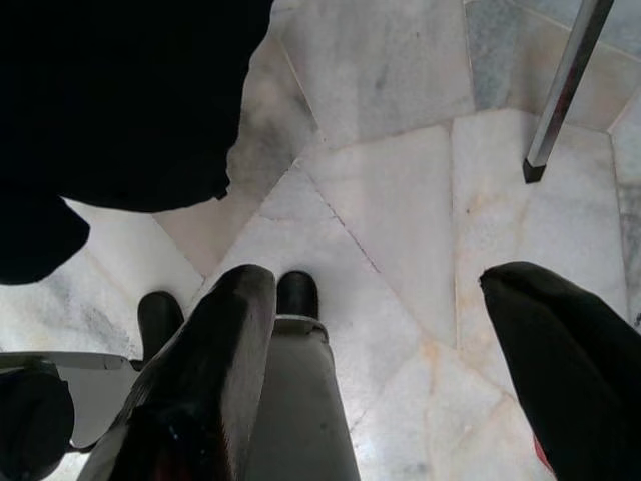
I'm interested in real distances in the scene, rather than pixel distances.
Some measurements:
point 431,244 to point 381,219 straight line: 3.5 inches
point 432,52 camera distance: 24.5 inches
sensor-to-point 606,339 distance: 2.5 inches
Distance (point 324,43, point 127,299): 20.4 inches
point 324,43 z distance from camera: 24.7 inches
